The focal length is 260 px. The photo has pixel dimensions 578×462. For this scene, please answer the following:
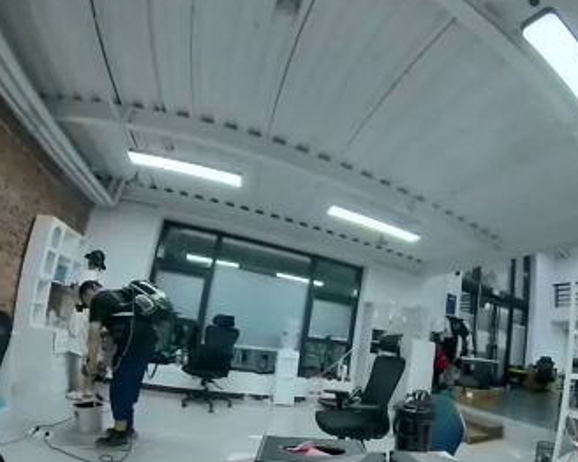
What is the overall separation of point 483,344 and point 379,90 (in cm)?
549.1

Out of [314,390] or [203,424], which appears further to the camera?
[314,390]

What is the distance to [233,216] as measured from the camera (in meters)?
4.70

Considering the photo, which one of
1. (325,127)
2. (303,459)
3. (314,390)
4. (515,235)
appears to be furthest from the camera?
(314,390)

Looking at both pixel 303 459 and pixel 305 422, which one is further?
pixel 305 422

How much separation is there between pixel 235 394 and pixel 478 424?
372.0 cm

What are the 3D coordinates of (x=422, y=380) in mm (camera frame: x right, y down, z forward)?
(2288, 2629, 3845)

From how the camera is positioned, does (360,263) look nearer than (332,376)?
No

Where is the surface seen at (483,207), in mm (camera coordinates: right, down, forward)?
(2286, -439, 2765)

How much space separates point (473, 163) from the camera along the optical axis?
7.432ft

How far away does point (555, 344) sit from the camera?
393.0cm

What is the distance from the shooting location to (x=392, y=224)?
317.4cm

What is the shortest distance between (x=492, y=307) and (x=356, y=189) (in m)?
4.66

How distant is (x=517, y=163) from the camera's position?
6.535ft

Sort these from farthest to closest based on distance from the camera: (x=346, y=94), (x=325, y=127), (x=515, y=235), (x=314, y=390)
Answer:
(x=314, y=390) > (x=515, y=235) > (x=325, y=127) > (x=346, y=94)

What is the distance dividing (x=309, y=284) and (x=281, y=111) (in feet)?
10.13

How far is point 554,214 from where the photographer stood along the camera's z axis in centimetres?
226.6

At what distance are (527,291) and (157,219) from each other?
7908 mm

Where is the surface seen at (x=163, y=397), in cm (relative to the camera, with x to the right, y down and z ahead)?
(-193.0, 212.9, 336.7)

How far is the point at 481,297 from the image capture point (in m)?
4.73

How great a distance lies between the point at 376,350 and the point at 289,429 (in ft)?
6.80

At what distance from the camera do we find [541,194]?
213.4cm

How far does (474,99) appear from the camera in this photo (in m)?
1.71
